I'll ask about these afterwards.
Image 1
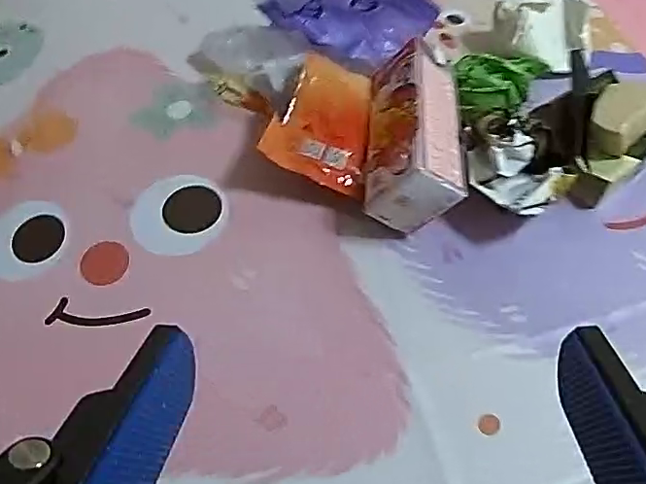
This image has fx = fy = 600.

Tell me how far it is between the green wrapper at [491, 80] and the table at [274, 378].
0.26 m.

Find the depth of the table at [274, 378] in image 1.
0.31 m.

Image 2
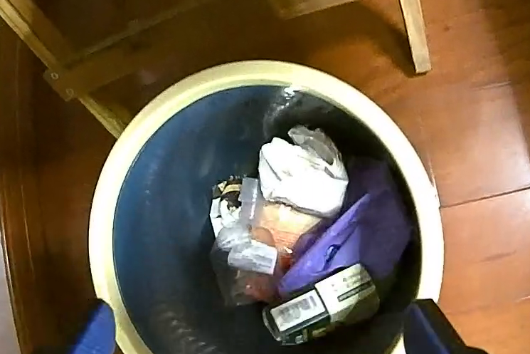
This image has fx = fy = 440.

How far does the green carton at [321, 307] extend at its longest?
0.10 m.

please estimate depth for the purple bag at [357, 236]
0.35 m.

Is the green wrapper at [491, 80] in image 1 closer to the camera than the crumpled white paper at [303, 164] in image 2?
No.

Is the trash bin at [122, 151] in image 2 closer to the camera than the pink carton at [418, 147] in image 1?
Yes.

